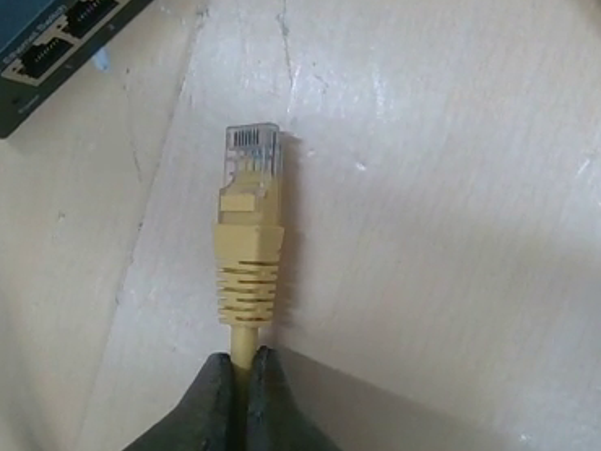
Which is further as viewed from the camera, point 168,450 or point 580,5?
point 580,5

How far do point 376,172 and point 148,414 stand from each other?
0.082 m

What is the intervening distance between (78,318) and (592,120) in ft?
0.418

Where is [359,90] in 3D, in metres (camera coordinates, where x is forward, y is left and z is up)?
(0.144, -0.013, 0.029)

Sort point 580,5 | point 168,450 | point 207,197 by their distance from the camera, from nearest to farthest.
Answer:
point 168,450, point 580,5, point 207,197

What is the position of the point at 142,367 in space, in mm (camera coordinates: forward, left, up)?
(158, 40, -36)

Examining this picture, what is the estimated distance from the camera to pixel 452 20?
0.139 metres

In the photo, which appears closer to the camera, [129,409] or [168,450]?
[168,450]

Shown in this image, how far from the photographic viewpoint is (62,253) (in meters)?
0.164

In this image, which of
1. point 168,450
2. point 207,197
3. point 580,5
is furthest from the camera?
point 207,197

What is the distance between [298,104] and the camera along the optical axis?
14.7 cm

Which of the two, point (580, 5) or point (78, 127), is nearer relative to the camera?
point (580, 5)

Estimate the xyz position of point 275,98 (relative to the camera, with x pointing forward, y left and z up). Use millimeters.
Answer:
(149, 6, 29)

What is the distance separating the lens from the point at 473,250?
13.7 cm

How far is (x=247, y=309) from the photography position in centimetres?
13.6

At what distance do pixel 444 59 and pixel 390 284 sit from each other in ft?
0.160

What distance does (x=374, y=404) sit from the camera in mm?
143

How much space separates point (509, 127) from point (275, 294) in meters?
0.062

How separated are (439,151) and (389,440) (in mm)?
65

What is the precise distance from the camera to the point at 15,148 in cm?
16.7

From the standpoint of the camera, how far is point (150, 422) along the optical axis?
15.8 cm

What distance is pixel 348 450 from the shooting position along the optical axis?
0.145 meters

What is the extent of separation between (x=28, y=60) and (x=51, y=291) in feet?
0.190
